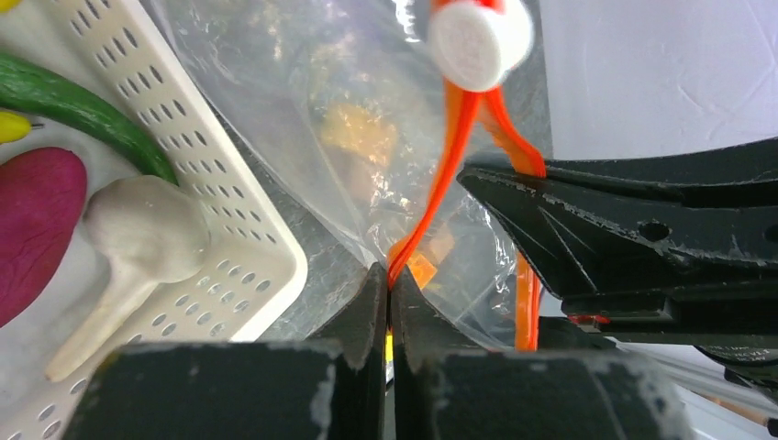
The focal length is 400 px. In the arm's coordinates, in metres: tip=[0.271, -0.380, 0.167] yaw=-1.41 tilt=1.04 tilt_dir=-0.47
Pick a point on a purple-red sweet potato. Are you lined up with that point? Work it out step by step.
Purple-red sweet potato: pixel (44, 174)
Going straight down, the gripper lands at: (289, 247)
Offset right in the image ≈ -0.088 m
Offset up in the image ≈ 0.037 m
Image right, in the arm's axes = (cos(yaw), sin(yaw)) = (cos(-1.41), sin(-1.41)) = (0.160, -0.987)
Image up, in the arm's axes = (-sin(yaw), cos(yaw)) = (0.987, 0.160)
Move = offset right · image right + offset up · image up = -0.088 · (0.160, -0.987) + 0.037 · (0.987, 0.160) = (0.022, 0.093) m
Goal = tip + move = (0.271, -0.380) + (0.022, 0.093) = (0.293, -0.287) m
Length of the move = √(0.022² + 0.093²) = 0.096 m
Lined up (within 0.02 m)? 0.096 ≥ 0.02, so no
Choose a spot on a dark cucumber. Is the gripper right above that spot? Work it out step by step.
Dark cucumber: pixel (38, 93)
Going straight down, the gripper lands at: (289, 247)
Offset right in the image ≈ -0.087 m
Offset up in the image ≈ 0.071 m
Image right, in the arm's axes = (cos(yaw), sin(yaw)) = (cos(-1.41), sin(-1.41)) = (0.160, -0.987)
Image up, in the arm's axes = (-sin(yaw), cos(yaw)) = (0.987, 0.160)
Move = offset right · image right + offset up · image up = -0.087 · (0.160, -0.987) + 0.071 · (0.987, 0.160) = (0.056, 0.097) m
Goal = tip + move = (0.271, -0.380) + (0.056, 0.097) = (0.327, -0.283) m
Length of the move = √(0.056² + 0.097²) = 0.112 m
Lined up (within 0.02 m)? 0.112 ≥ 0.02, so no
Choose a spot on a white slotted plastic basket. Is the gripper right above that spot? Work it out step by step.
White slotted plastic basket: pixel (93, 38)
Going straight down, the gripper lands at: (289, 247)
Offset right in the image ≈ -0.067 m
Offset up in the image ≈ 0.096 m
Image right, in the arm's axes = (cos(yaw), sin(yaw)) = (cos(-1.41), sin(-1.41)) = (0.160, -0.987)
Image up, in the arm's axes = (-sin(yaw), cos(yaw)) = (0.987, 0.160)
Move = offset right · image right + offset up · image up = -0.067 · (0.160, -0.987) + 0.096 · (0.987, 0.160) = (0.084, 0.081) m
Goal = tip + move = (0.271, -0.380) + (0.084, 0.081) = (0.355, -0.299) m
Length of the move = √(0.084² + 0.081²) = 0.117 m
Lined up (within 0.02 m)? 0.117 ≥ 0.02, so no
